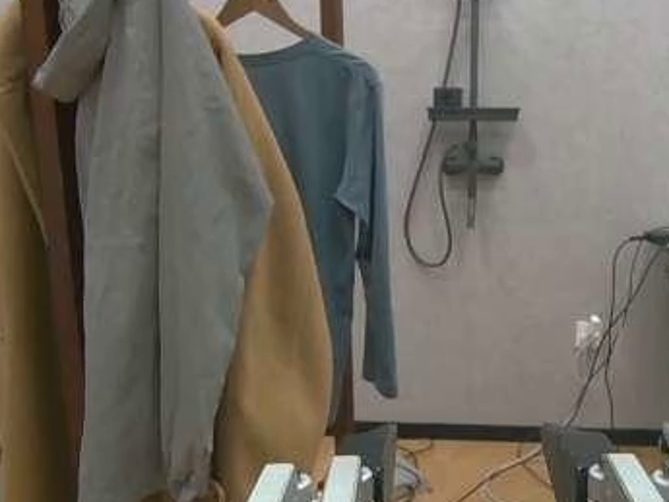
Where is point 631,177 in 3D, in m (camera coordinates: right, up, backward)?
(0.858, 0.213, -1.882)

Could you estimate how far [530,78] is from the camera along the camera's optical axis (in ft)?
6.212

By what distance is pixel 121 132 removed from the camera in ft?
2.278

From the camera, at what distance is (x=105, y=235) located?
2.333 feet

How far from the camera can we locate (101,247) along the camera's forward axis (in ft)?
2.345

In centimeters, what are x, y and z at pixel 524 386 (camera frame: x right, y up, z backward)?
(59.1, -42.2, -204.4)

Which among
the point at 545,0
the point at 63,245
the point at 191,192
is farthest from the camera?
the point at 545,0

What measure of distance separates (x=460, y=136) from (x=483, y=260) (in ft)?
1.225

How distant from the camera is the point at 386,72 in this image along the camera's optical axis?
6.441 feet

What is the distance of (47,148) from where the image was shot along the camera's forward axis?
31.41 inches

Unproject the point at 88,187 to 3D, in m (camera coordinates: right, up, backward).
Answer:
(-0.257, 0.067, -0.753)

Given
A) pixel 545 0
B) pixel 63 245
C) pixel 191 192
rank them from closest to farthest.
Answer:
pixel 191 192 < pixel 63 245 < pixel 545 0

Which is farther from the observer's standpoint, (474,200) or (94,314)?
(474,200)

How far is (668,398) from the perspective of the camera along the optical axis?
1.965 meters

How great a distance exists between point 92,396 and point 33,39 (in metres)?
0.394

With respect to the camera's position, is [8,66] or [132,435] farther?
[8,66]

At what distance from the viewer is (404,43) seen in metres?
1.946

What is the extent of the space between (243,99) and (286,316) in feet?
0.790

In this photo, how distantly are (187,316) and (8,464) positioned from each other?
17.35 inches

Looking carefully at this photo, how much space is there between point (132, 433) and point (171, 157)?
0.935ft

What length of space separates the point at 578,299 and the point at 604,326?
0.114m

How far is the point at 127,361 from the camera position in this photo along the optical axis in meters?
0.709
